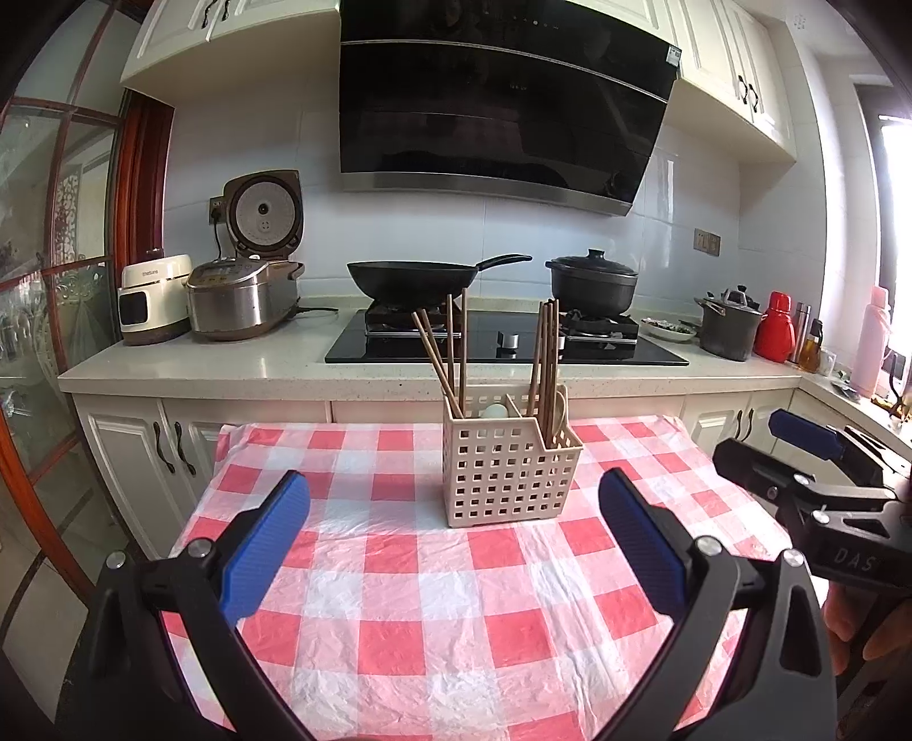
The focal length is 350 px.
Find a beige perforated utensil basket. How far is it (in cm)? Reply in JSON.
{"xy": [508, 472], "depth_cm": 35.4}
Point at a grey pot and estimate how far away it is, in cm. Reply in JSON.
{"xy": [729, 331], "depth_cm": 76.8}
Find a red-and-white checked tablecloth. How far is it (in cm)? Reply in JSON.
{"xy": [427, 599], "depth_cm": 28.5}
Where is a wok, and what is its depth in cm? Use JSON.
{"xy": [415, 279], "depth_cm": 69.2}
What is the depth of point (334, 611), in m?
0.26
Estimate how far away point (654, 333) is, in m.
0.95
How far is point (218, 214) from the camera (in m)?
0.88
